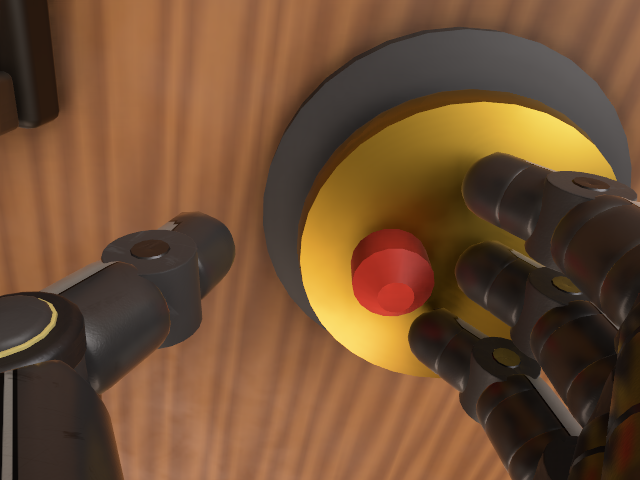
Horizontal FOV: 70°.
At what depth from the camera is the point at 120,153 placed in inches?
8.11

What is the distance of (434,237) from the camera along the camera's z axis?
0.164m

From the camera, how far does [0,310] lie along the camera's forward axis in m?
0.095

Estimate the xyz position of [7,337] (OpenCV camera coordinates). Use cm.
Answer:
(-6.1, 1.9, 8.9)

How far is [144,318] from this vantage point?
115mm

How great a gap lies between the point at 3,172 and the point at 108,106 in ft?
0.209

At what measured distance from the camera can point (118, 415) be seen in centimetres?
29.0

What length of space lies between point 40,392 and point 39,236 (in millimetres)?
174

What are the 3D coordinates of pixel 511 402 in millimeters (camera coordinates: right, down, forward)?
(56, 47, 133)

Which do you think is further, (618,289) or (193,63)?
(193,63)

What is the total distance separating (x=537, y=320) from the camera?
13.0 cm

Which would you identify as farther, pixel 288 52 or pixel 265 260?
pixel 265 260

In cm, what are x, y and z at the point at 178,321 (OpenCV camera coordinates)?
(-4.0, 2.3, 13.0)

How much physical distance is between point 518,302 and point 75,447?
4.59 inches

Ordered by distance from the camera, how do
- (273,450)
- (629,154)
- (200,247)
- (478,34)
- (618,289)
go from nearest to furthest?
(618,289) < (200,247) < (478,34) < (629,154) < (273,450)

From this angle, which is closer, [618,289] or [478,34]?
[618,289]

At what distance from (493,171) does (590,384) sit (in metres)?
0.061

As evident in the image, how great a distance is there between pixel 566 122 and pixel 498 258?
2.03 inches

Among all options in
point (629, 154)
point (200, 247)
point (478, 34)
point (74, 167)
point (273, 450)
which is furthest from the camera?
point (273, 450)

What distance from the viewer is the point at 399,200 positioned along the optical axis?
0.160 m

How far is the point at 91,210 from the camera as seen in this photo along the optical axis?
0.722ft

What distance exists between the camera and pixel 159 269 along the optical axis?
4.77 inches

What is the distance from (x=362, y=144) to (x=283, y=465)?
0.797ft
